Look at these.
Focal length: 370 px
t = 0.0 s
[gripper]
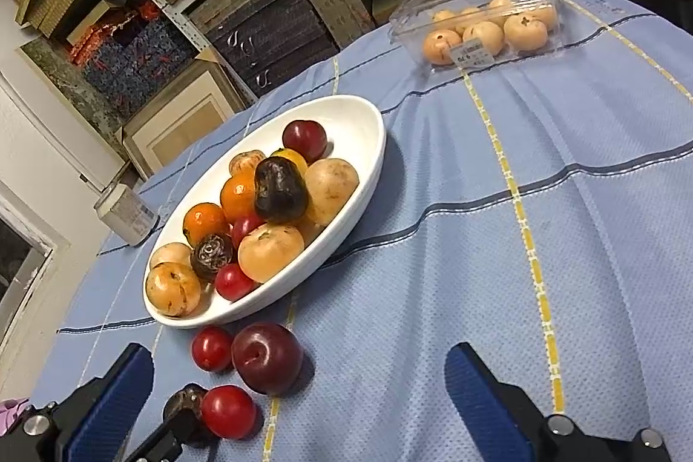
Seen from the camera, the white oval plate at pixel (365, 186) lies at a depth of 219 millimeters.
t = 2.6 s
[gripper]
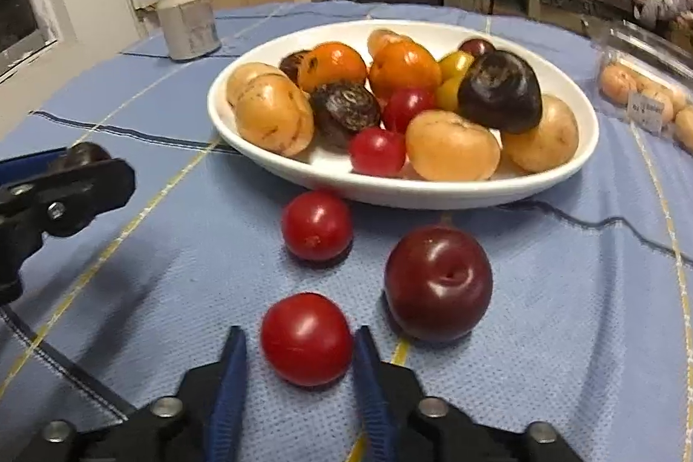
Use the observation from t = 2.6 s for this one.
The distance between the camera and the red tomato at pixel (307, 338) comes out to 115 millimeters.
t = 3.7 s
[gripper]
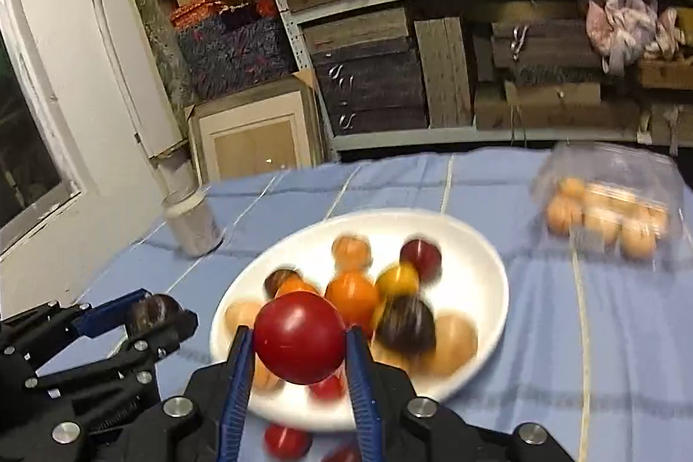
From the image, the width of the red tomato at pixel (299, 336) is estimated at 30 millimeters.
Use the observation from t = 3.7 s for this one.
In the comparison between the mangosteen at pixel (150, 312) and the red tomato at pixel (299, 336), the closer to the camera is the red tomato.
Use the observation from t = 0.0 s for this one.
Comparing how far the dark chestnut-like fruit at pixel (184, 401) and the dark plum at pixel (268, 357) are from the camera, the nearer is the dark plum.
